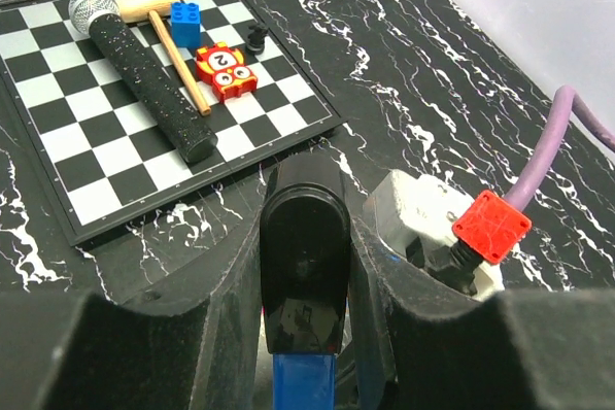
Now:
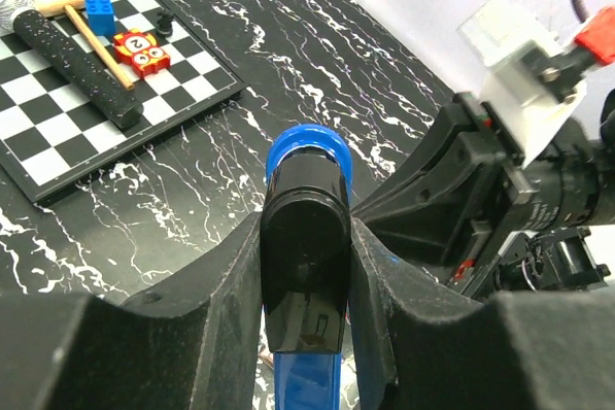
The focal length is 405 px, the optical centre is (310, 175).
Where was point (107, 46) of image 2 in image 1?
[188, 61]
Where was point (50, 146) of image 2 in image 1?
[105, 176]
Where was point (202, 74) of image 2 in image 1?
[292, 102]
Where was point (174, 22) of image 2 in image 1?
[267, 37]
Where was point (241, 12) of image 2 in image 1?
[344, 32]
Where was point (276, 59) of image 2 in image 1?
[380, 90]
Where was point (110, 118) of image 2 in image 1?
[178, 149]
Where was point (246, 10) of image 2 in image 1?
[350, 30]
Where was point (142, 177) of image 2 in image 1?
[204, 225]
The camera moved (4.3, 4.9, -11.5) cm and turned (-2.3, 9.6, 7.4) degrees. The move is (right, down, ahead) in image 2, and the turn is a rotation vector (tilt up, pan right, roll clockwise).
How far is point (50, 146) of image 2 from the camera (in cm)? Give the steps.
Same point in image 1: (105, 176)
Lens distortion: small
Corrected for the turn = (105, 176) rotated by (2.3, -9.6, -7.4) degrees = (12, 193)
Parallax in y = 193 − 146 = 47 px
Pixels from centre = 193 − 175 = 18 px
Depth = (focal length × move down − pixels from centre × move ahead) ÷ parallax = (405 × 4.9 − 18 × (-11.5)) ÷ 47 = (1984.5 − (-207)) ÷ 47 = 2191.5 ÷ 47 = 46.6 cm
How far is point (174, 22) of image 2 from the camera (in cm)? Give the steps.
Same point in image 1: (267, 37)
Lens distortion: small
Corrected for the turn = (267, 37) rotated by (2.3, -9.6, -7.4) degrees = (176, 25)
Parallax in y = 25 − 22 = 3 px, too small to triangulate
Depth by eye ≈ 61.1 cm
